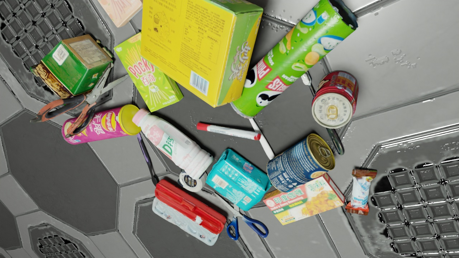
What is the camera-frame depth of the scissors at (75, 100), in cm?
69.7
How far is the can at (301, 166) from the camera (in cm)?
63.1
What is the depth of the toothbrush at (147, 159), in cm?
83.1
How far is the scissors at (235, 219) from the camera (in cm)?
81.4
